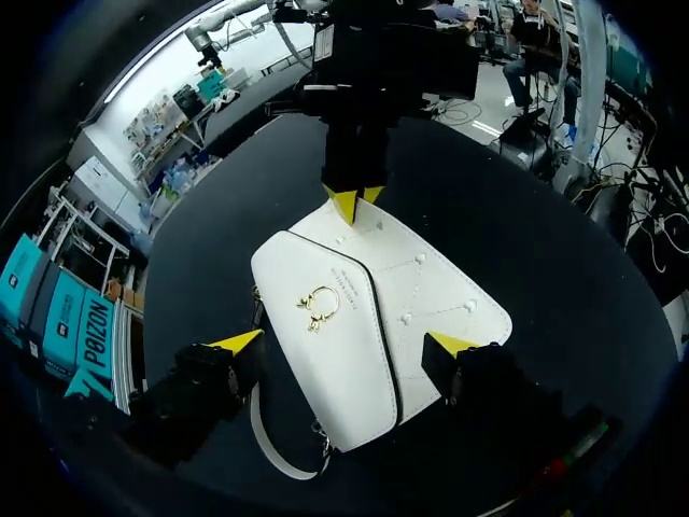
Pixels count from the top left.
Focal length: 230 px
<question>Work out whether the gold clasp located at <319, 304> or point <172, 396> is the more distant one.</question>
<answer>the gold clasp located at <319, 304></answer>
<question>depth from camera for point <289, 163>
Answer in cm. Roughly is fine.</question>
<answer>about 39 centimeters</answer>
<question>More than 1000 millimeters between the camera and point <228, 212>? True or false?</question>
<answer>false</answer>
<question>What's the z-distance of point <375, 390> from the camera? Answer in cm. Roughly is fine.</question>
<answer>about 13 centimeters</answer>
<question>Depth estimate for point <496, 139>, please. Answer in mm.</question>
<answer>about 764 millimeters</answer>
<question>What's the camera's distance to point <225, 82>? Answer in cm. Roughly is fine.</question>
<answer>about 280 centimeters</answer>
